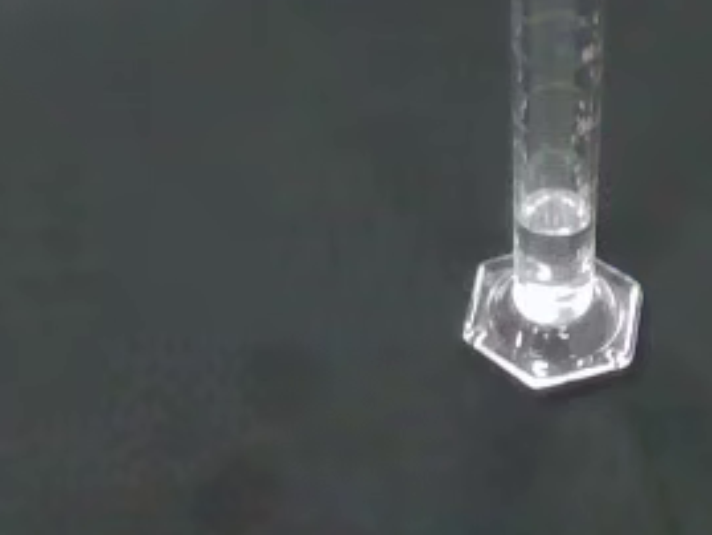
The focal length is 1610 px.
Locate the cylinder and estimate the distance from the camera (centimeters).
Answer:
(557, 99), 47 centimetres
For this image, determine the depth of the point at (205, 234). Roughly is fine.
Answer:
About 60 centimetres.
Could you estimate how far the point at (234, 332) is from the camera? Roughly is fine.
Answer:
About 56 centimetres.
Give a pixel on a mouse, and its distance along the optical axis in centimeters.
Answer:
Not in the image.
